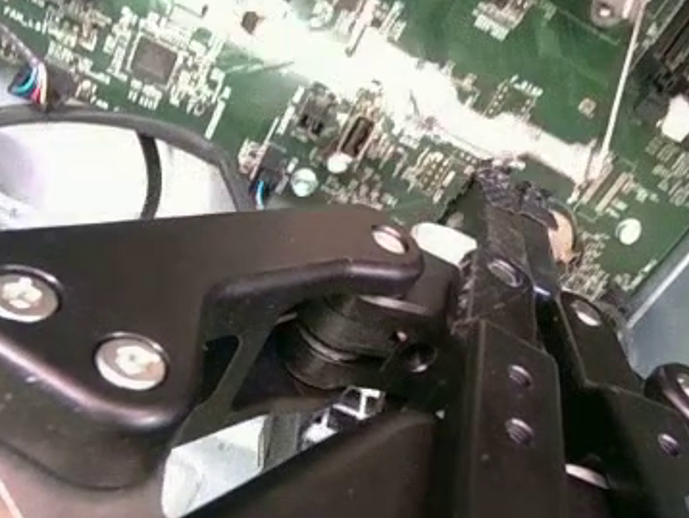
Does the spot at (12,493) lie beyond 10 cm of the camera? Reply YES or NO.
NO.
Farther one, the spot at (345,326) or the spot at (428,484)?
The spot at (345,326).
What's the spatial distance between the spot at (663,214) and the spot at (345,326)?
15.5 cm.
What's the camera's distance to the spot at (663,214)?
22.5 cm.
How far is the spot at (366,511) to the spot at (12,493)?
3.0 cm.
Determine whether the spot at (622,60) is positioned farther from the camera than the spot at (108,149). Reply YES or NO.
NO.
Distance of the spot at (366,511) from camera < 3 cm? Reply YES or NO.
NO.
